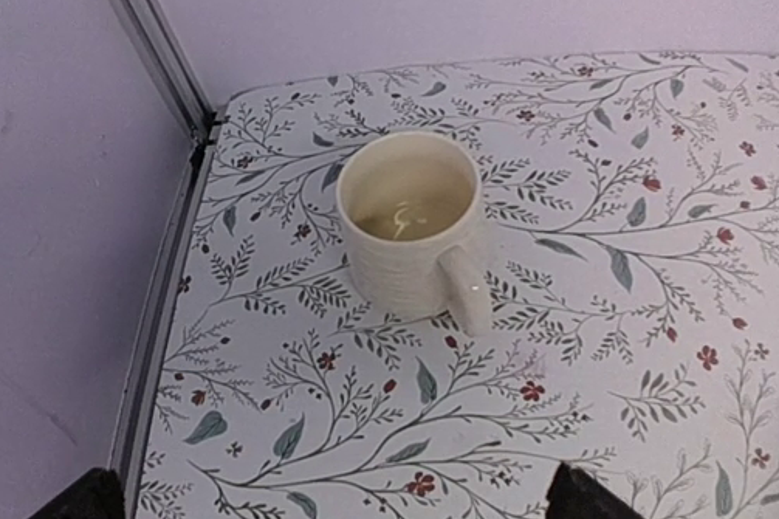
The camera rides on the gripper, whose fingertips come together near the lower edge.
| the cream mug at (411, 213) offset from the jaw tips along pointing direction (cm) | 28.6 |
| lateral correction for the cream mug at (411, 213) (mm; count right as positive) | +55 |
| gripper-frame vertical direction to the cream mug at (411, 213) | down |
